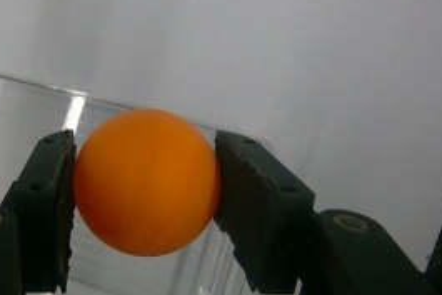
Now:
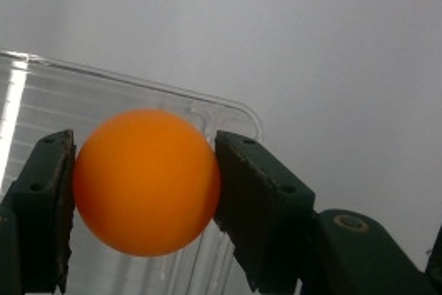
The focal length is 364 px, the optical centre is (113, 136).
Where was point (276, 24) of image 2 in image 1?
[303, 77]
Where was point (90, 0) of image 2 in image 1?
[167, 59]
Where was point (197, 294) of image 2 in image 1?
[240, 277]
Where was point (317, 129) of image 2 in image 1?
[336, 155]
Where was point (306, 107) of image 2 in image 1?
[326, 139]
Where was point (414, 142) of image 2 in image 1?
[415, 169]
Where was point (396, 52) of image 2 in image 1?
[398, 100]
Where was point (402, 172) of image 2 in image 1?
[406, 191]
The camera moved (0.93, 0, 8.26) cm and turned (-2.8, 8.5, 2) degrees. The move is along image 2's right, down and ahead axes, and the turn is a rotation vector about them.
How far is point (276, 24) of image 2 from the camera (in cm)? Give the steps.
Same point in image 1: (303, 77)
Lens distortion: small
With the camera's turn undone = (303, 77) rotated by (2.8, -8.5, -2) degrees = (238, 57)
Disparity in x = 238 - 276 = -38 px
Pixels from centre = 238 - 113 = 125 px
Depth = (focal length * move right - pixels from centre * move ahead) / disparity = (364 * 0.93 - 125 * 8.26) / (-38) = (338.52 - 1032.5) / (-38) = -693.98 / (-38) = 18.3 cm
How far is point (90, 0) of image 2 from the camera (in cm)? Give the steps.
Same point in image 1: (167, 59)
Lens distortion: small
With the camera's turn undone = (167, 59) rotated by (2.8, -8.5, -2) degrees = (110, 40)
Disparity in y = 40 - 0 = 40 px
Pixels from centre = 40 - 136 = -96 px
Depth = (focal length * move down - pixels from centre * move ahead) / disparity = (364 * 0 - (-96) * 8.26) / 40 = (0 - (-792.96)) / 40 = 792.96 / 40 = 19.8 cm
